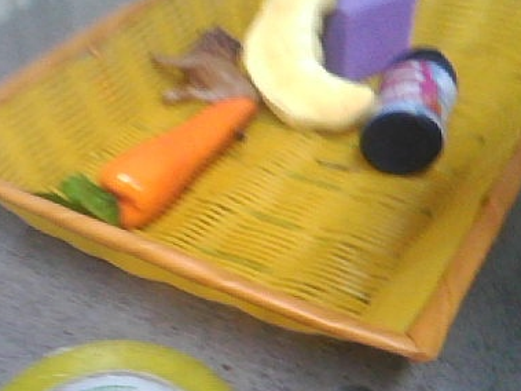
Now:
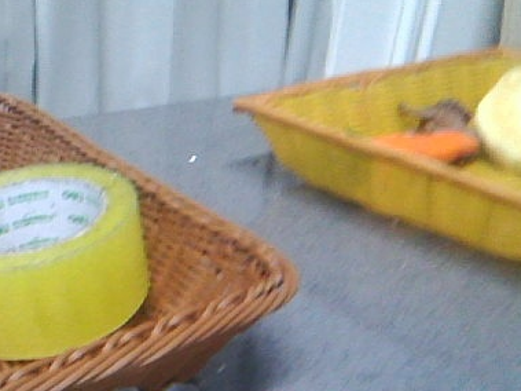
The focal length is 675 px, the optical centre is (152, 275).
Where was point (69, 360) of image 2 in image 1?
out of view
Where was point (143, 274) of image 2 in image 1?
out of view
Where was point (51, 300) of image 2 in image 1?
out of view
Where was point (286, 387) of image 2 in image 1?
out of view
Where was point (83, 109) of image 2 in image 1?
out of view
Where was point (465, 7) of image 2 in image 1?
out of view
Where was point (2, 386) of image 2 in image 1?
out of view
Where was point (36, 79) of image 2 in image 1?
out of view
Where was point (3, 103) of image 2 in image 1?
out of view
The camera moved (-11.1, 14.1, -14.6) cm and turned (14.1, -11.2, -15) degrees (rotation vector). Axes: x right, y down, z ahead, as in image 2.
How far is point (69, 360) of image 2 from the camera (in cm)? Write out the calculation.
Match in image 1: out of view, so can't triangulate
Depth ≈ 23.5 cm
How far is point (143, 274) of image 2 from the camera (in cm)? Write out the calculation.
Match in image 1: out of view, so can't triangulate
Depth ≈ 33.5 cm
